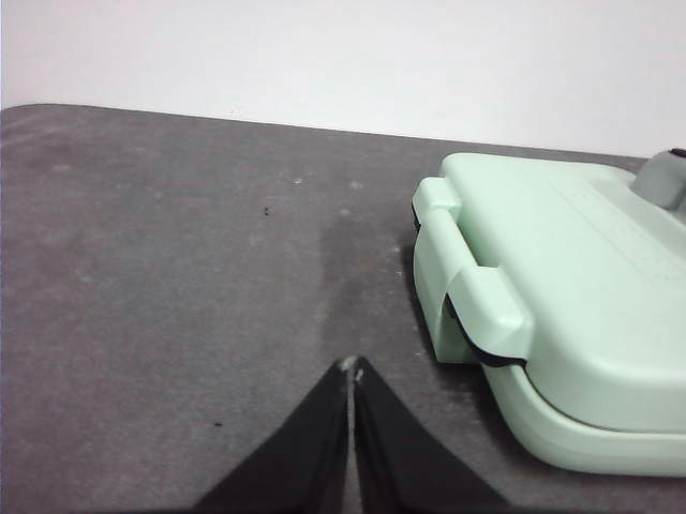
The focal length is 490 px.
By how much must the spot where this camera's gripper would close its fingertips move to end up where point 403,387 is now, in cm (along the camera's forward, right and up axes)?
(16.5, 3.0, -4.7)

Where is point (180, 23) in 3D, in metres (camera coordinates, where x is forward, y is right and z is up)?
(0.611, -0.213, 0.294)

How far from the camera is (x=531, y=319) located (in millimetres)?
224

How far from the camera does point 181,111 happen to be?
67.0cm

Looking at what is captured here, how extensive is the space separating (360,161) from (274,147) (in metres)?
0.109

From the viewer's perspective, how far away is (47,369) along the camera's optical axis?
26.7cm

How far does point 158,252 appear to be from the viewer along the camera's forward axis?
376mm

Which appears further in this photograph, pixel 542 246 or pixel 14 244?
pixel 14 244

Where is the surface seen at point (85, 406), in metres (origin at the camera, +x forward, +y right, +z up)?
(0.250, -0.136, -0.076)

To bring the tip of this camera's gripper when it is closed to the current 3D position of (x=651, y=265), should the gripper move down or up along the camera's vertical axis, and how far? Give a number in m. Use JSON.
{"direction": "up", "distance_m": 0.026}

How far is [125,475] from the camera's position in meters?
0.221

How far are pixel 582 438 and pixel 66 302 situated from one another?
1.000ft

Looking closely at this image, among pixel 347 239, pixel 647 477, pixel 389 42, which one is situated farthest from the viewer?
pixel 389 42

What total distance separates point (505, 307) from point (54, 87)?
0.663 m

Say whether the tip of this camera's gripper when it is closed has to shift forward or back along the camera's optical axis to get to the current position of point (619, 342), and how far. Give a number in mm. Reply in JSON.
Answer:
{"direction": "forward", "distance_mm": 82}

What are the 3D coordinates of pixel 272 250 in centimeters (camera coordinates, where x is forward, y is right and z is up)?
(40.0, -6.4, 0.6)

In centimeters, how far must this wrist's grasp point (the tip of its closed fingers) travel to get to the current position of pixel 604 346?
13.1

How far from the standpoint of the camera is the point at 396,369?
0.980 feet

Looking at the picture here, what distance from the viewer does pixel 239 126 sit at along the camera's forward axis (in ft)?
2.160

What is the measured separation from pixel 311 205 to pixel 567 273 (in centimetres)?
28.3

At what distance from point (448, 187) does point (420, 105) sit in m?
0.383

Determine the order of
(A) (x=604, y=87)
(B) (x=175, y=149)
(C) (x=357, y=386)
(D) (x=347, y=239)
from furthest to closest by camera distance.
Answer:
(A) (x=604, y=87)
(B) (x=175, y=149)
(D) (x=347, y=239)
(C) (x=357, y=386)

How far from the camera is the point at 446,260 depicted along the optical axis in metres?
0.284

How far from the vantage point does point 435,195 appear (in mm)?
342

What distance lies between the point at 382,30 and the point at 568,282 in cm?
50.5

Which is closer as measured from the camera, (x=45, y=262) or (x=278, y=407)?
(x=278, y=407)
